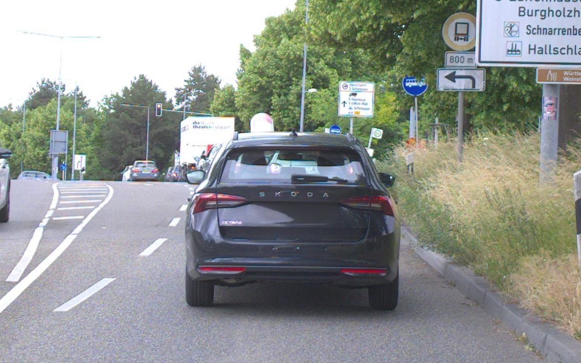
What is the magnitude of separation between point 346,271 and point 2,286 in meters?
4.36

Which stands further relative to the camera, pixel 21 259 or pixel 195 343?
pixel 21 259

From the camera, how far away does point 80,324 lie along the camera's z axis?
1244 cm

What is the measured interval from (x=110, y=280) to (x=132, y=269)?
1.30 m

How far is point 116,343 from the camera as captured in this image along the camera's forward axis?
11528 mm

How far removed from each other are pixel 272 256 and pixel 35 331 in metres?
1.83

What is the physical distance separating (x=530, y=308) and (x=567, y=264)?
44 cm

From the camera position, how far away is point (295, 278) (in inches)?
482

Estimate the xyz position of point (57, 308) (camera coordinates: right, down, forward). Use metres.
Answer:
(-1.92, 1.04, 13.48)

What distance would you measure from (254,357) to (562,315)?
88.6 inches

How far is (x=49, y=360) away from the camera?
10.5 metres

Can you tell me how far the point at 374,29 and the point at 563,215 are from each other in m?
23.2

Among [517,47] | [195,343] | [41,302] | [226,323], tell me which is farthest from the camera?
[517,47]

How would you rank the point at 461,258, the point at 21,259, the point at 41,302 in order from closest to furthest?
1. the point at 41,302
2. the point at 461,258
3. the point at 21,259

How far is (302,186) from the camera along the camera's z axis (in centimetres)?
1236

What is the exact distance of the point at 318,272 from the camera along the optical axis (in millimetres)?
12175

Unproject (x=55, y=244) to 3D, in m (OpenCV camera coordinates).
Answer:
(-3.03, 0.80, 21.08)

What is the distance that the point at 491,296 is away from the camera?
47.2ft

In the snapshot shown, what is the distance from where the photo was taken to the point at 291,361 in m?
10.7

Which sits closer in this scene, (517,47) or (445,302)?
(445,302)

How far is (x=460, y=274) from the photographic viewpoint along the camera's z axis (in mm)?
16625

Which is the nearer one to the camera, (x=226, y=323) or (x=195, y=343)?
(x=195, y=343)

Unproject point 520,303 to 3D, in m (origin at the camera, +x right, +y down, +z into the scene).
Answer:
(1.80, 0.95, 12.97)
